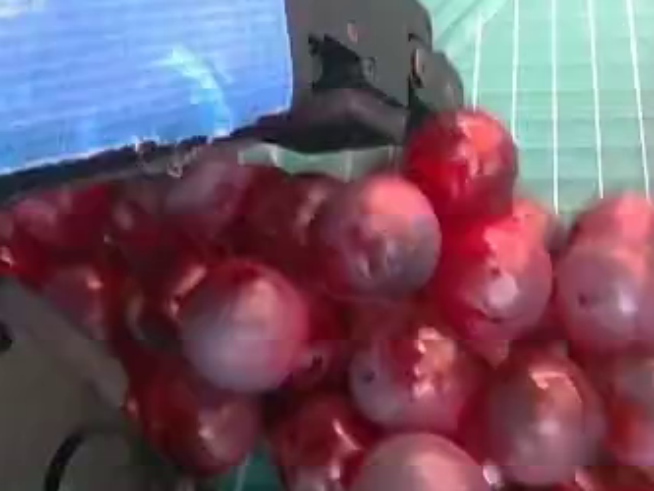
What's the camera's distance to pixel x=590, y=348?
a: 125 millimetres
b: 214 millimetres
a
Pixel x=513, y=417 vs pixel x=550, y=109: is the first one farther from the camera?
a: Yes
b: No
b
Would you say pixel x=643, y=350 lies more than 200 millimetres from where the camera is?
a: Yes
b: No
b
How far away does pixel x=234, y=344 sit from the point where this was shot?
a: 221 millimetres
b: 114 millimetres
b
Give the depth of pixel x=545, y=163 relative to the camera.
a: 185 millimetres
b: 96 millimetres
a
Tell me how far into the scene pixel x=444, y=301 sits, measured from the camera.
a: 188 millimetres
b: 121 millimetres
b
